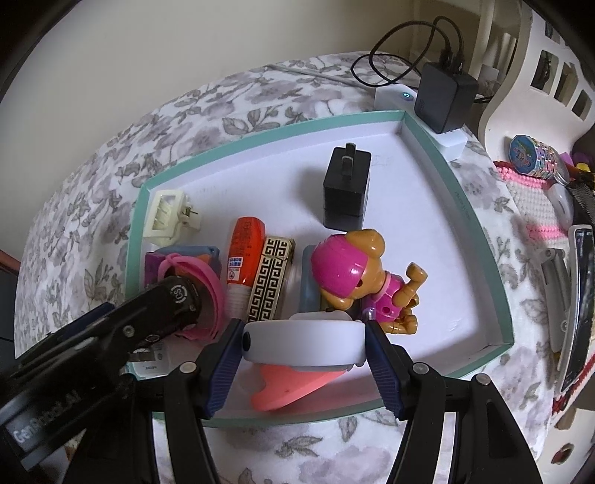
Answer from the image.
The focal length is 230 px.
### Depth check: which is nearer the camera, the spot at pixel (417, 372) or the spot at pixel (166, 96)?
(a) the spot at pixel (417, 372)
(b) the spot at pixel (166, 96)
(a)

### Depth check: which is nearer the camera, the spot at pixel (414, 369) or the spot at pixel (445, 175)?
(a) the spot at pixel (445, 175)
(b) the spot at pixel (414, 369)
(b)

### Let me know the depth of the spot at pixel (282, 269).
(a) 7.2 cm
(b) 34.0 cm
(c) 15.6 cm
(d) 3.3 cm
(c)

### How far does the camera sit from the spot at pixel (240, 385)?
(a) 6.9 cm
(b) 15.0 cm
(b)

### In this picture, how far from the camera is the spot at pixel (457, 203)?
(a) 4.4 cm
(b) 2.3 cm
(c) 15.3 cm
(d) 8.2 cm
(c)

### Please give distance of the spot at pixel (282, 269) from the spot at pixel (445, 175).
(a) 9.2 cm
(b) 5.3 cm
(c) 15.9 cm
(c)

